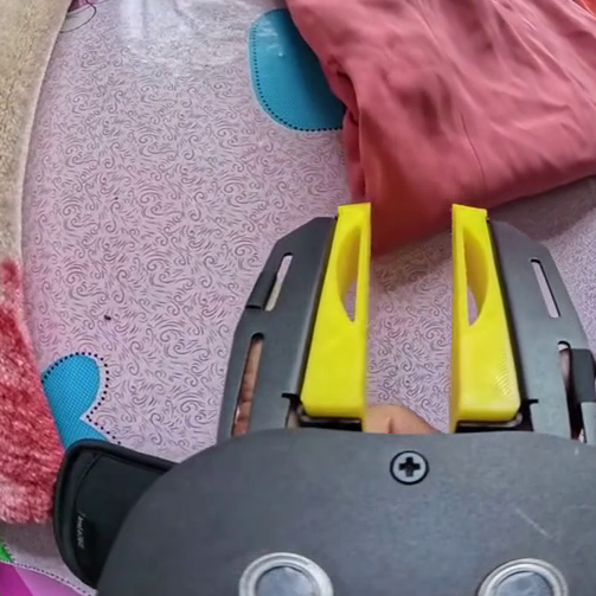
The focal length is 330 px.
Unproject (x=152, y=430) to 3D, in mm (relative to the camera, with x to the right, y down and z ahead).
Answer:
(-84, 75, 179)

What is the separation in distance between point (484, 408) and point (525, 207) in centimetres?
26.2

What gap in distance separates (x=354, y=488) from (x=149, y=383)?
0.160 m

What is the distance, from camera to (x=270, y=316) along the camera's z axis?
0.089 meters

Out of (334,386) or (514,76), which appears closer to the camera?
(334,386)

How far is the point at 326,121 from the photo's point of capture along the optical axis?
216 millimetres

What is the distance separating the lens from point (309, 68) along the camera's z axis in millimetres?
219

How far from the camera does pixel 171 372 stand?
7.31 inches

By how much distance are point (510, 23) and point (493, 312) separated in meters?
0.344

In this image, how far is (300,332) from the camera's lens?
0.084 meters

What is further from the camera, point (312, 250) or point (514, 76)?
point (514, 76)

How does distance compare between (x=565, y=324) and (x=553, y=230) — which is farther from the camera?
(x=553, y=230)

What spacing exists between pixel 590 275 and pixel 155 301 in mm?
367

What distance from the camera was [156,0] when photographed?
208 millimetres

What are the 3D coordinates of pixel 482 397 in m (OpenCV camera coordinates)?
(0.037, 0.023, 0.063)

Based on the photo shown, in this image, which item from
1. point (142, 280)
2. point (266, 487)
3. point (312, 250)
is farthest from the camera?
point (142, 280)

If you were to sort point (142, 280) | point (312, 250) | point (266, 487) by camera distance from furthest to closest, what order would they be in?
point (142, 280)
point (312, 250)
point (266, 487)

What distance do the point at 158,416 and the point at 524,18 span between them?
1.650 ft

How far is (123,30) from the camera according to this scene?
20.1 cm

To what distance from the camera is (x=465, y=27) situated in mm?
201

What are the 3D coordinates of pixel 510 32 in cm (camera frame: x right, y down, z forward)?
(19.3, -25.3, 20.3)

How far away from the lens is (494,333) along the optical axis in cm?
7.1

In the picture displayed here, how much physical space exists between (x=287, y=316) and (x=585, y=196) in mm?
364
